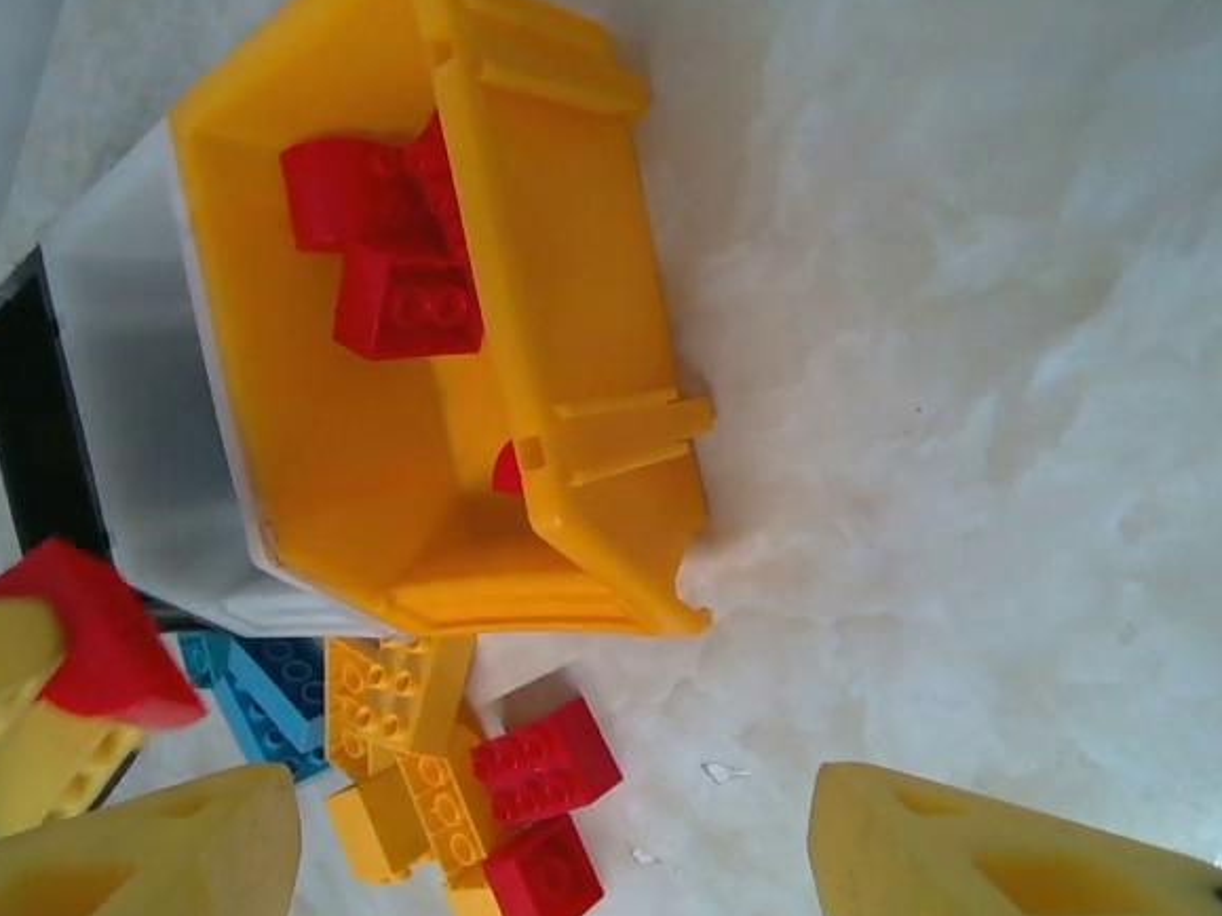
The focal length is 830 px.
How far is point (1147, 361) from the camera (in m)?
0.169
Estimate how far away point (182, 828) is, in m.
0.074
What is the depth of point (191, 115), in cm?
24.3
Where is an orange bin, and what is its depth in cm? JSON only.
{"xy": [368, 454], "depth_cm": 27.7}
